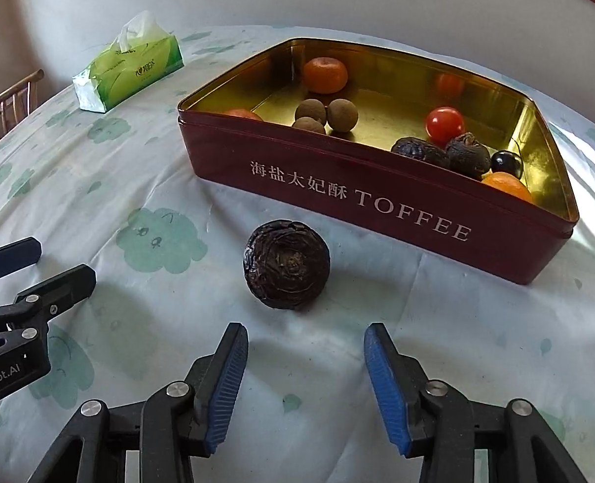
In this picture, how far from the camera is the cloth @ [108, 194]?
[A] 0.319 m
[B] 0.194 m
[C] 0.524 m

B

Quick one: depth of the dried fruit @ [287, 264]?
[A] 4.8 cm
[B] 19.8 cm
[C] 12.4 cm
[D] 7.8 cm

C

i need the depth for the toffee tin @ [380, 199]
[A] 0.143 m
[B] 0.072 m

A

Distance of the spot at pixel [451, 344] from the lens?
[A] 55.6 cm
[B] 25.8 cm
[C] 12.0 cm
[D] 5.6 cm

C

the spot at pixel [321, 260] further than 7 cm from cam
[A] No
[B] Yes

B

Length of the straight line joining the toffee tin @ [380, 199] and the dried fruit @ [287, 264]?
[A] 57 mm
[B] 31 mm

A

